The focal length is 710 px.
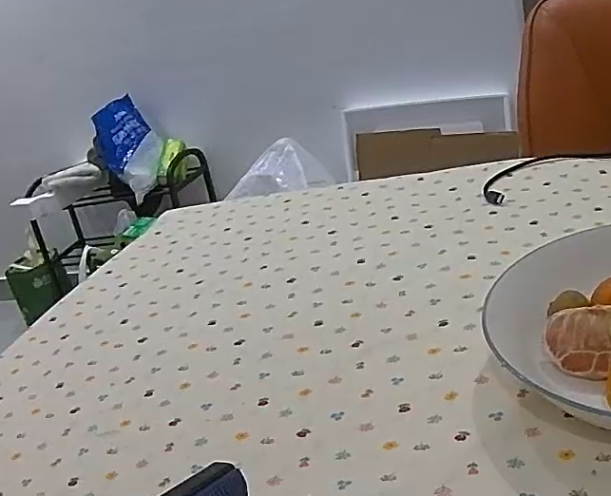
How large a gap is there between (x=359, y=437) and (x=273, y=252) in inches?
11.17

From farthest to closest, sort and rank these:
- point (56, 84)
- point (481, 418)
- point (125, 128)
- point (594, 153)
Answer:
point (56, 84)
point (125, 128)
point (594, 153)
point (481, 418)

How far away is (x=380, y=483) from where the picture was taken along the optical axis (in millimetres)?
319

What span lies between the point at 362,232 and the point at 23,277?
6.608ft

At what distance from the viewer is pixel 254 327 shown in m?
0.501

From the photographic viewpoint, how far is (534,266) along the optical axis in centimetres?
40.8

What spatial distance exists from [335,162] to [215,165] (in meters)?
0.397

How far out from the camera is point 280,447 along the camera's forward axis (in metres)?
0.369

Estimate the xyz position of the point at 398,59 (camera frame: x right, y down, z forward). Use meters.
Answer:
(0.237, -0.511, 1.866)

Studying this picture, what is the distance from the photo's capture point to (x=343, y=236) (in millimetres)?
613

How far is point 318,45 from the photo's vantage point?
6.308 ft

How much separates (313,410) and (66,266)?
2.183m

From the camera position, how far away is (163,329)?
535 mm

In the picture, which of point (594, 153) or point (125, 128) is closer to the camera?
point (594, 153)

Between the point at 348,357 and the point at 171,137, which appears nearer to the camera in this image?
the point at 348,357

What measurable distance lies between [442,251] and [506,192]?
0.125m

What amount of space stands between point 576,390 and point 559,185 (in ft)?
1.030

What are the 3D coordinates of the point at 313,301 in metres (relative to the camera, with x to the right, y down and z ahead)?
(0.005, 0.039, 0.515)

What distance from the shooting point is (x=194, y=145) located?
218.6 centimetres

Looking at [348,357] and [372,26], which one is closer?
[348,357]

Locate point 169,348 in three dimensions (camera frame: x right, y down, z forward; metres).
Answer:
(-0.100, 0.070, 0.507)

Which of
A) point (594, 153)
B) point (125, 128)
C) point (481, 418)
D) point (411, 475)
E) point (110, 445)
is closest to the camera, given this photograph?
point (411, 475)

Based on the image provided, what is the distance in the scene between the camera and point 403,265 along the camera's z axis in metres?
0.531
